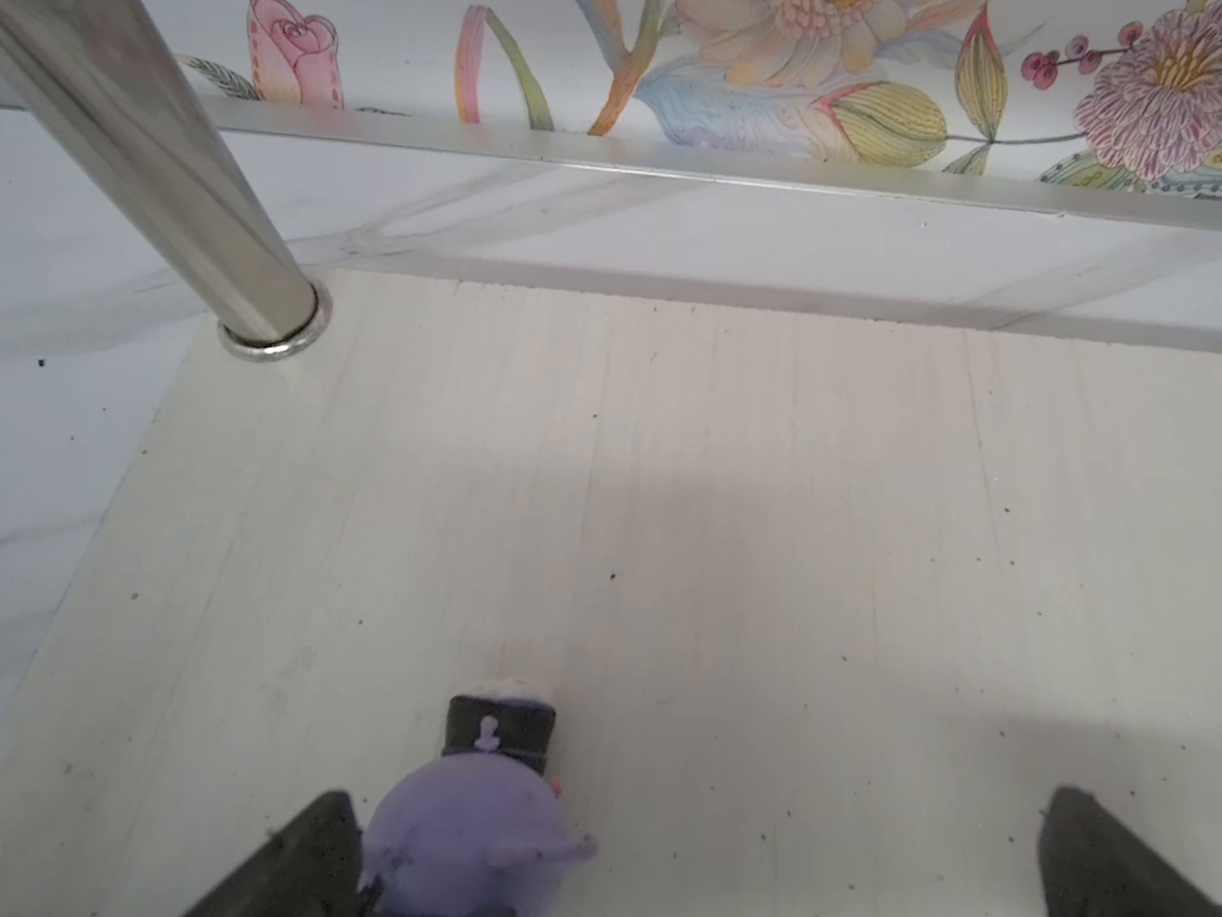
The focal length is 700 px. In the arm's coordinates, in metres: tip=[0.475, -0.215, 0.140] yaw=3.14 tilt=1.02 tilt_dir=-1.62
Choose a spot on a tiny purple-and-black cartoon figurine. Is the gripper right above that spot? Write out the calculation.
Tiny purple-and-black cartoon figurine: pixel (464, 861)
Going straight down, the gripper lands at: (672, 857)
Gap right in the picture ≈ -0.036 m
Gap up in the picture ≈ -0.002 m
Picture right, in the arm's axes = (cos(yaw), sin(yaw)) = (cos(3.14), sin(3.14)) = (-1.000, 0.002)
Picture up, in the arm's axes = (-sin(yaw), cos(yaw)) = (-0.002, -1.000)
Move = gap right * picture right + gap up * picture up = -0.036 * (-1.000, 0.002) + (-0.002) * (-0.002, -1.000) = (0.036, 0.002) m
Goal = tip + move = (0.475, -0.215) + (0.036, 0.002) = (0.511, -0.213) m
Distance to move = sqrt(0.036^2 + 0.002^2) = 0.036 m
Lined up (within 0.02 m)? 0.036 >= 0.02, so no
